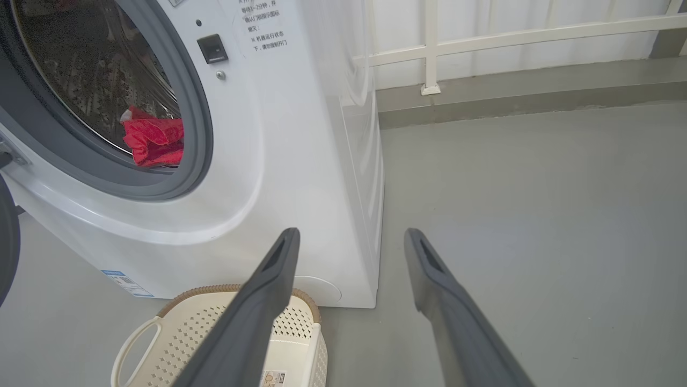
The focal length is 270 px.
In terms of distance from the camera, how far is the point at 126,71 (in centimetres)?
49.3

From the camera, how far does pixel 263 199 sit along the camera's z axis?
0.31 metres

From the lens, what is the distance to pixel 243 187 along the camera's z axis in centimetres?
31.8

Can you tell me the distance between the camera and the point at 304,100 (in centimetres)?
22.0

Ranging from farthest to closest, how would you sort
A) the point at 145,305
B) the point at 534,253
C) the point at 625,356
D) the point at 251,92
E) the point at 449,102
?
the point at 449,102
the point at 145,305
the point at 534,253
the point at 625,356
the point at 251,92

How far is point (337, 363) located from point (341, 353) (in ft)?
0.05

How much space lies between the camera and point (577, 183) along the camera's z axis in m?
0.57

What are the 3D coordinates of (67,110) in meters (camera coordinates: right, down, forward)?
(-0.404, -0.122, 0.365)

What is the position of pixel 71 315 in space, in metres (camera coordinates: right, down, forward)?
(-0.654, 0.291, 0.597)

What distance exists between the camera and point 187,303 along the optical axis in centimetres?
42.1

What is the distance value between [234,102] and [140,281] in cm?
48.0

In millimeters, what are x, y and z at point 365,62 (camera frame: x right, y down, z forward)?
(36, -210, 416)

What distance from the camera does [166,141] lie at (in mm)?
387

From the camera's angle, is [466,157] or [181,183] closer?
[181,183]

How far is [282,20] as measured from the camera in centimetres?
18.5

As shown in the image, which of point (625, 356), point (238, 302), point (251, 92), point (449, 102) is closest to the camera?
point (238, 302)

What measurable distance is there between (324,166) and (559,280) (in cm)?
45.0

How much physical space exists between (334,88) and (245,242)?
24.6cm

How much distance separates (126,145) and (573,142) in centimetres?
100.4

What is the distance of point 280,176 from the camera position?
0.916 ft

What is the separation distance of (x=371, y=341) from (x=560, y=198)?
50.1cm

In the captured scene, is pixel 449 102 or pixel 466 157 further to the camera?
pixel 449 102

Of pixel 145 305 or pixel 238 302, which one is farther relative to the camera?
pixel 145 305
